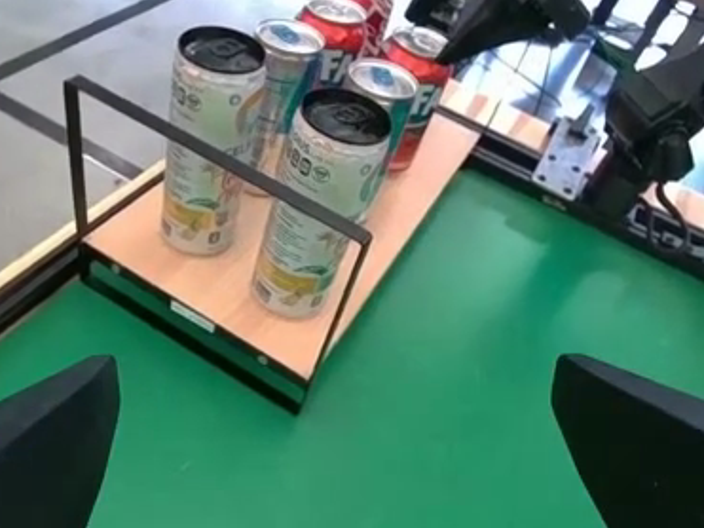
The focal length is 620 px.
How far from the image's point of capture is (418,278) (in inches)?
23.30

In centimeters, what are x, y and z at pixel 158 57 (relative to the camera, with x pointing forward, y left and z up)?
(257.4, 83.6, 88.6)

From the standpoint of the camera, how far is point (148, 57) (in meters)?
2.56

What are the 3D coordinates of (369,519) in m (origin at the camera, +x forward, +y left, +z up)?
(0.409, -0.010, -0.170)

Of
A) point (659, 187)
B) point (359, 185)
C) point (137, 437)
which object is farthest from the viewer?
point (659, 187)

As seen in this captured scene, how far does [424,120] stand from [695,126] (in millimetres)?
294

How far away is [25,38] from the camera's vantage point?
2.40 meters

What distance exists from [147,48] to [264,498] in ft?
8.53

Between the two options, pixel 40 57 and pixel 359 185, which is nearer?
pixel 359 185

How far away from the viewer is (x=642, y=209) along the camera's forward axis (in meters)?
0.74

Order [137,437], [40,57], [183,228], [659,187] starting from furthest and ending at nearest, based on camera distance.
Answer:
[40,57] → [659,187] → [183,228] → [137,437]

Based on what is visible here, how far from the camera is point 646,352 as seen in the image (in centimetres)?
60.2

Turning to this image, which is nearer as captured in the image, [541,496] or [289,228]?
[289,228]

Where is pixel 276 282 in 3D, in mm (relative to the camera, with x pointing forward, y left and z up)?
(424, 54, -13)

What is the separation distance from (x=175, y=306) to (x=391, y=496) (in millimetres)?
203

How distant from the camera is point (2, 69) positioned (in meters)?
2.23

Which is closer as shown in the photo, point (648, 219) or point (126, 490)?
point (126, 490)

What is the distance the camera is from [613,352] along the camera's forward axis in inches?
23.24

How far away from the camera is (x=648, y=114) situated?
64.0 cm

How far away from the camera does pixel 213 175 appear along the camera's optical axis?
410mm

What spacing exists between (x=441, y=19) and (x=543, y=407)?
34.1 centimetres

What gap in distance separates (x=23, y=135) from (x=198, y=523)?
199.9cm

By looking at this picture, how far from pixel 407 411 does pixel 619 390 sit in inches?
15.64
